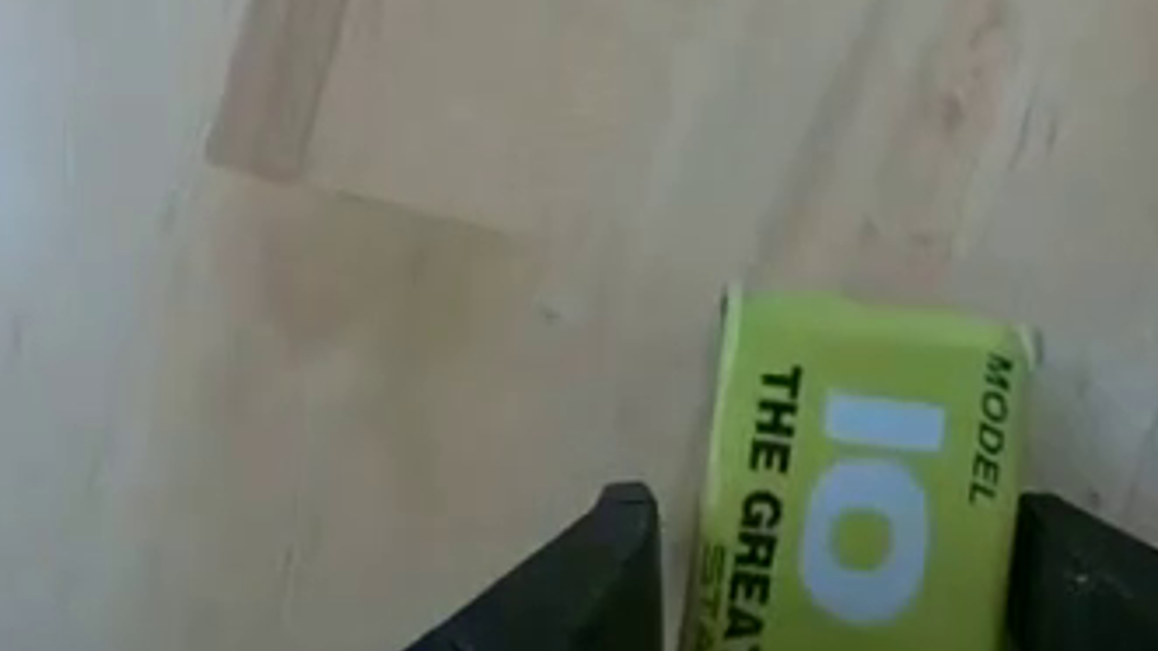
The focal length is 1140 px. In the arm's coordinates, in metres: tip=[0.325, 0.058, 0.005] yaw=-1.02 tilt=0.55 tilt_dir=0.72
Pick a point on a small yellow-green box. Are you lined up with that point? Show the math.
Small yellow-green box: at (841, 593)
Where the gripper would land: (842, 540)
Gap right in the picture ≈ 0.000 m
Gap up in the picture ≈ -0.004 m
Picture right, in the arm's axes = (cos(yaw), sin(yaw)) = (cos(-1.02), sin(-1.02)) = (0.523, -0.852)
Picture up, in the arm's axes = (-sin(yaw), cos(yaw)) = (0.852, 0.523)
Move = gap right * picture right + gap up * picture up = 0.000 * (0.523, -0.852) + (-0.004) * (0.852, 0.523) = (-0.003, -0.002) m
Goal = tip + move = (0.325, 0.058) + (-0.003, -0.002) = (0.322, 0.056) m
Length of the move = sqrt((-0.003)^2 + (-0.002)^2) = 0.004 m
Lined up (within 0.02 m)? 0.004 < 0.02, so yes
